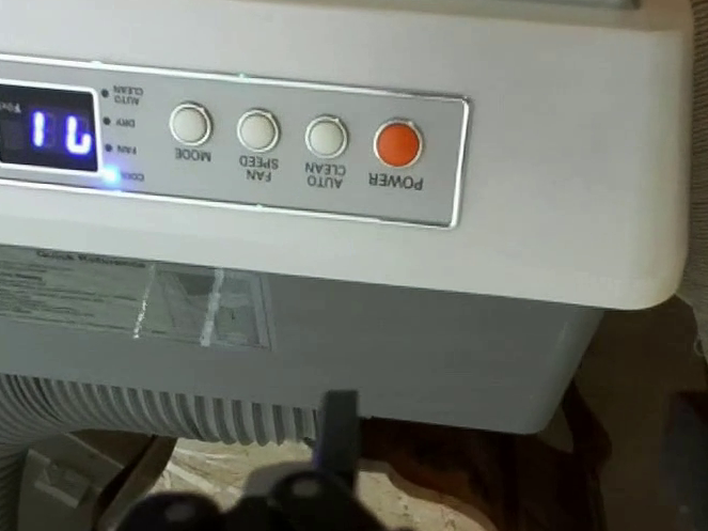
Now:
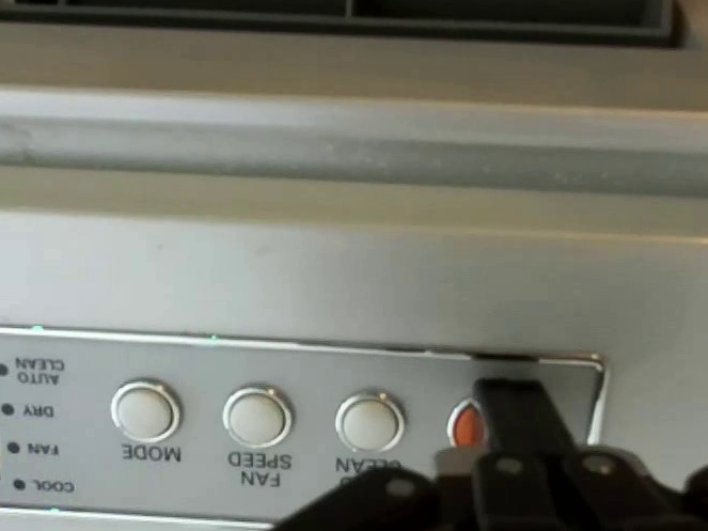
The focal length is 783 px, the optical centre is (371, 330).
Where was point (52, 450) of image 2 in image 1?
[132, 150]
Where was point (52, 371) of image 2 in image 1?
[135, 95]
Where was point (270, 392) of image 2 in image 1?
[266, 114]
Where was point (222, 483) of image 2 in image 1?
[235, 177]
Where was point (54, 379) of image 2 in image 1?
[136, 101]
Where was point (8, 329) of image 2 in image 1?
[110, 66]
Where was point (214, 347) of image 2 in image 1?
[233, 82]
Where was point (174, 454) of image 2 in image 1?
[206, 156]
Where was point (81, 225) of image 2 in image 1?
out of view
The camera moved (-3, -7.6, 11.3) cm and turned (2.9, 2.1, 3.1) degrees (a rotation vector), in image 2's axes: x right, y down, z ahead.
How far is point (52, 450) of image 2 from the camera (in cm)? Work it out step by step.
Same point in image 1: (132, 150)
Lens distortion: small
Without the rotation = (132, 150) rotated by (-2.9, -2.1, -3.1) degrees = (94, 203)
Shift in y = 203 - 450 = -247 px
Pixels from centre = 203 - 330 = -127 px
Depth = (focal length · move down - pixels from centre · move ahead) / shift = (783 · (-7.6) - (-127) · 11.3) / (-247) = (-5950.8 - (-1435.1)) / (-247) = -4515.7 / (-247) = 18.3 cm
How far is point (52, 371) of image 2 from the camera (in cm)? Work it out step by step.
Same point in image 1: (135, 95)
Lens distortion: small
Without the rotation = (135, 95) rotated by (-2.9, -2.1, -3.1) degrees = (95, 149)
Shift in y = 149 - 371 = -222 px
Pixels from centre = 149 - 330 = -181 px
Depth = (focal length · move down - pixels from centre · move ahead) / shift = (783 · (-7.6) - (-181) · 11.3) / (-222) = (-5950.8 - (-2045.3)) / (-222) = -3905.5 / (-222) = 17.6 cm
